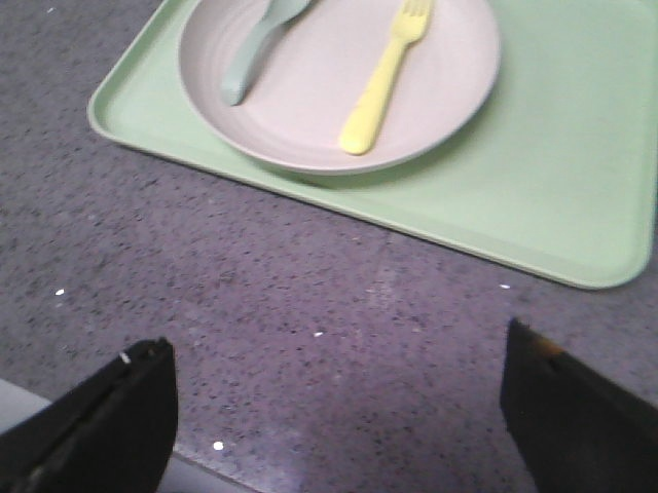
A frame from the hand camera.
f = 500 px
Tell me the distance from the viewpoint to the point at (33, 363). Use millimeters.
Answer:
I'd estimate 295 mm.
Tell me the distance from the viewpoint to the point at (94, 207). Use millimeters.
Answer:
I'd estimate 341 mm.
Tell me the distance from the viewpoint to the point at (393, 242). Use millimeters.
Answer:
I'd estimate 314 mm.
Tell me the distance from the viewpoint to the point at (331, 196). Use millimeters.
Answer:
I'd estimate 326 mm.
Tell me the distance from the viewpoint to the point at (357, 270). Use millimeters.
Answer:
I'd estimate 307 mm.
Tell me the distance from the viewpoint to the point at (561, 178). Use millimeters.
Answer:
I'd estimate 323 mm.
